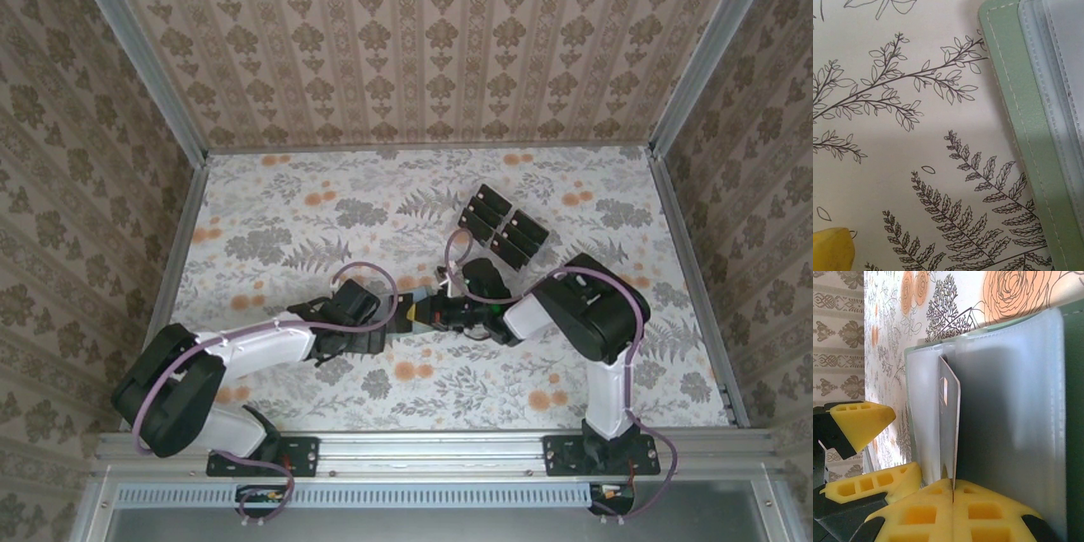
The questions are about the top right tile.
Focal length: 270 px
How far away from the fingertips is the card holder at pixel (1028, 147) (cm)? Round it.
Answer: 4 centimeters, roughly.
